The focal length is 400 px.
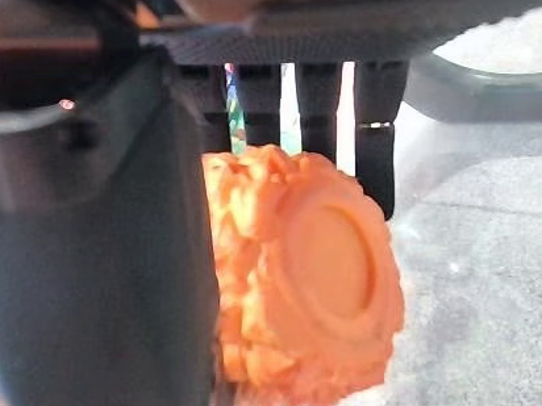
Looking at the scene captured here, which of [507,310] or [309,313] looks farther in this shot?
[507,310]

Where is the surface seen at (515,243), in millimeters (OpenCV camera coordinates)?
(313, 52, 503)

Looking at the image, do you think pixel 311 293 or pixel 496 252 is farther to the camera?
pixel 496 252

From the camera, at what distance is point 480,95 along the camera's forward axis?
547mm

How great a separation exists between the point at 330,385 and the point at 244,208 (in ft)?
0.173

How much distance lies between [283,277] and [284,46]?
60 mm

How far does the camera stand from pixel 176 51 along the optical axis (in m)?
0.081

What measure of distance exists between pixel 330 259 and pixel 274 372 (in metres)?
0.035

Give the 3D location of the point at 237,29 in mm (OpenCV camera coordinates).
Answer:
(-5, -26, 57)

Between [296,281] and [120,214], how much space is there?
0.225ft

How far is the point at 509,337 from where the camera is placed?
477 mm

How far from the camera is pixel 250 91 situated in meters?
0.127

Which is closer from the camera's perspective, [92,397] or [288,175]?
[92,397]

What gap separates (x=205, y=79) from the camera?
0.405 feet

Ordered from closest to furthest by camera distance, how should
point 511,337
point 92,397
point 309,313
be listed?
point 92,397 → point 309,313 → point 511,337

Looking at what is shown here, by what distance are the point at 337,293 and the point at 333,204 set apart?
27 millimetres

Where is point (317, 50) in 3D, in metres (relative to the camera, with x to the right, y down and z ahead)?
(0.009, -0.029, 0.074)

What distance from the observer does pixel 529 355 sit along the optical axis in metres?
0.453

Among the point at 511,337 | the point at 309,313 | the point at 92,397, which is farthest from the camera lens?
the point at 511,337

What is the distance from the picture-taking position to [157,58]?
0.048 m

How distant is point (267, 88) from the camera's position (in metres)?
0.127

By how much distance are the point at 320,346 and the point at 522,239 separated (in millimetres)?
495

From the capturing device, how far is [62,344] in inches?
1.93
